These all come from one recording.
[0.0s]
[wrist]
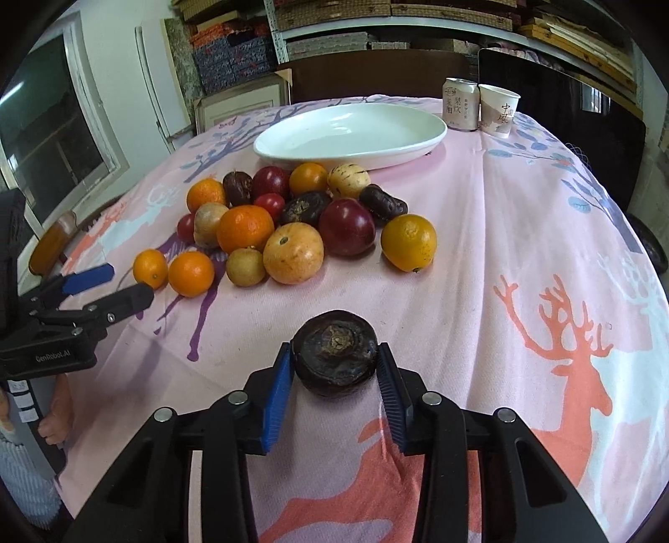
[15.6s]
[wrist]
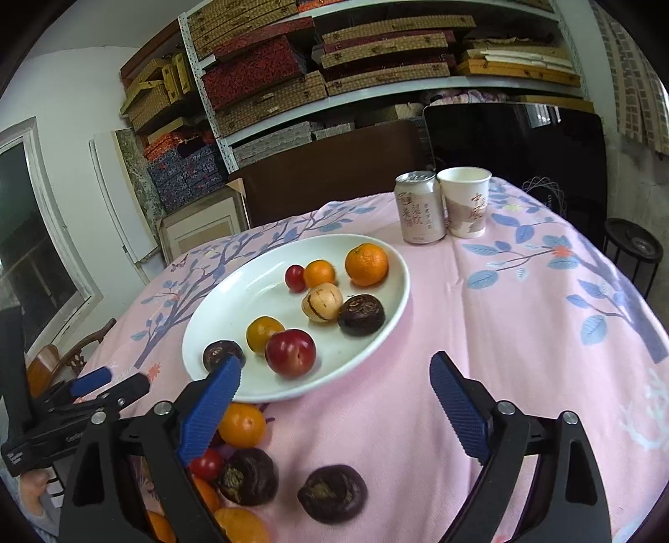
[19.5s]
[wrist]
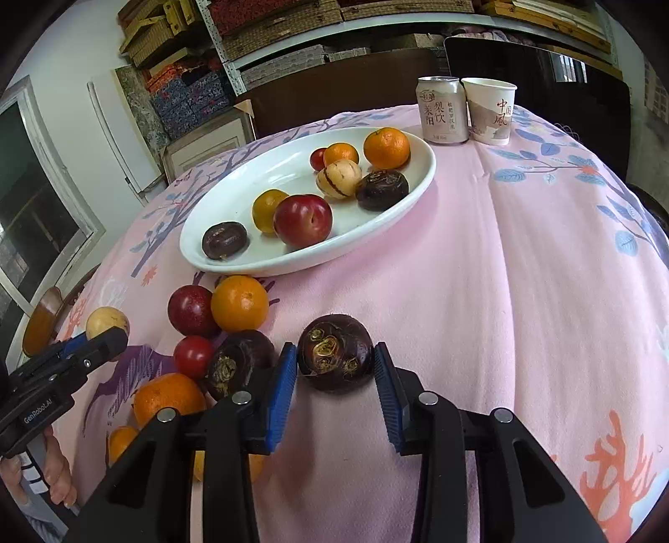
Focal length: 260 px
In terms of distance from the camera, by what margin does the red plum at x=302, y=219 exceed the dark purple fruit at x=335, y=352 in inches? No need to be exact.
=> ~2 in
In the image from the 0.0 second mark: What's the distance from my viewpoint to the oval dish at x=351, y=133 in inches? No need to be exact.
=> ~13 in
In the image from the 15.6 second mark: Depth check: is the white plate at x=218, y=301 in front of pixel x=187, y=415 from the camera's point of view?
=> no
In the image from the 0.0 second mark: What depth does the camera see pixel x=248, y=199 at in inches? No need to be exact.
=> ~9 in
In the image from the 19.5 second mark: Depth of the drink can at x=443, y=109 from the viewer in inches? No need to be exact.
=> ~9 in
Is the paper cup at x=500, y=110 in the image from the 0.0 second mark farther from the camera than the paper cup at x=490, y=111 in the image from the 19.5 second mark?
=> yes
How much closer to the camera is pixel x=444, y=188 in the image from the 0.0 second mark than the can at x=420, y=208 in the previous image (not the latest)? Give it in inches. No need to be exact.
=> 3 in
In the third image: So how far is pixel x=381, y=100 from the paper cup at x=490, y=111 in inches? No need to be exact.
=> ~32 in
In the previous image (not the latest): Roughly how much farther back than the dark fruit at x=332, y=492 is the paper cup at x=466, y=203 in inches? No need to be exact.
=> ~7 in
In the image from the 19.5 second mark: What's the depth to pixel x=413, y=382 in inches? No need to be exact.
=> ~3 in
